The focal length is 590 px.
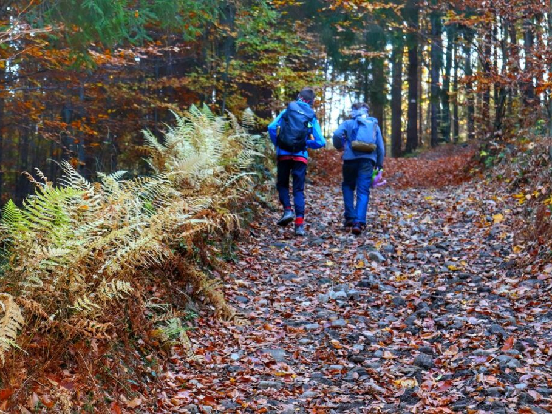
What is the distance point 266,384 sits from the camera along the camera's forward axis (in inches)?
203

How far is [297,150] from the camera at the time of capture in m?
9.75

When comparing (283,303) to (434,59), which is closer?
(283,303)

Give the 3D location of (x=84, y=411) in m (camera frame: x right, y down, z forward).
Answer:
(-1.31, 1.40, 4.03)

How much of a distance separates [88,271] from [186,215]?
1.28 meters

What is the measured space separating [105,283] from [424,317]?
143 inches

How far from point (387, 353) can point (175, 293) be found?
2298 millimetres

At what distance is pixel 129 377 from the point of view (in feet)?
15.4

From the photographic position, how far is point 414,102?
25703 millimetres

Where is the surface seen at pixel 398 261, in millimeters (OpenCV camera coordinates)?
(1818, 809, 8720)

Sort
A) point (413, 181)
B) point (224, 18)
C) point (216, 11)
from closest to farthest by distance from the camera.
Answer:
point (216, 11) < point (224, 18) < point (413, 181)

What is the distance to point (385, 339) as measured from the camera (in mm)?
6081

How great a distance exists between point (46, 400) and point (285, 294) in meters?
4.01

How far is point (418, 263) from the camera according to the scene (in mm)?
8547

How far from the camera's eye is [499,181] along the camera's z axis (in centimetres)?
1242

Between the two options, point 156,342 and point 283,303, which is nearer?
point 156,342

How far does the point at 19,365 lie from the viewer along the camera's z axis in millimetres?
3814

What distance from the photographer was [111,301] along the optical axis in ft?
15.7

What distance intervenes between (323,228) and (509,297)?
417cm

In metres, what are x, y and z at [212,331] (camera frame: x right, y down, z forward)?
(-0.66, 1.31, 6.17)

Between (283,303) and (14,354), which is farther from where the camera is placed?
(283,303)

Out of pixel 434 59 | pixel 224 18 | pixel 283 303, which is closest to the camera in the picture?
pixel 283 303

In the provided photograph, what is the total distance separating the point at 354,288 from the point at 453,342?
193cm
